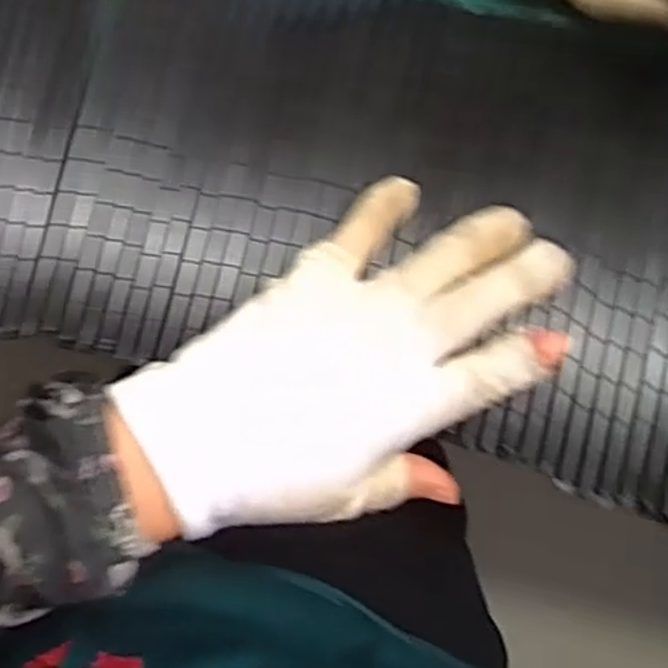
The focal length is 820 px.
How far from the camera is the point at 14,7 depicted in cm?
32.7

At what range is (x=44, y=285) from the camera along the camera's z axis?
317 millimetres

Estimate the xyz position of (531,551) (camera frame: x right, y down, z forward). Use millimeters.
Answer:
(242, 273, 1085)

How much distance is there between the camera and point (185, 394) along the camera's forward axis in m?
0.280

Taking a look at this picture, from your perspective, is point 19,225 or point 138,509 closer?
point 138,509

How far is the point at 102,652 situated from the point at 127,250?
0.150m

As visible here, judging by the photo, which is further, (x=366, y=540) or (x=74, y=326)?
(x=366, y=540)

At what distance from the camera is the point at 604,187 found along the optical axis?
343 millimetres

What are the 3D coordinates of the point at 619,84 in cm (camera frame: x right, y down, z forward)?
(11.2, -9.9, 34.5)

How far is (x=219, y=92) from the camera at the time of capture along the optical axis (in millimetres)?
333

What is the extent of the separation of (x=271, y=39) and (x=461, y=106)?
8.2cm

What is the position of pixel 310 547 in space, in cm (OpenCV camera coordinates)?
(-1.8, 14.8, 58.0)

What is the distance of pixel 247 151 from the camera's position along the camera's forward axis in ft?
1.085

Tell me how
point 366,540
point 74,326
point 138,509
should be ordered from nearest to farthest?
1. point 138,509
2. point 74,326
3. point 366,540

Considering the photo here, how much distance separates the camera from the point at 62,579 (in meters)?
0.258

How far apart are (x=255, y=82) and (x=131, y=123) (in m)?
0.054

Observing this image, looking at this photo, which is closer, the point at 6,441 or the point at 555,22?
the point at 6,441

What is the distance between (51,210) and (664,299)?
0.806ft

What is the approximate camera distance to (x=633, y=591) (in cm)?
100.8

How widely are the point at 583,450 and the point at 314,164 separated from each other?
0.152 m

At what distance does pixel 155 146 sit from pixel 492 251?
13.9 cm

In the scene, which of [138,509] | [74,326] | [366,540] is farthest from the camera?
[366,540]

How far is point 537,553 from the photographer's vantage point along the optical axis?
108.0 cm
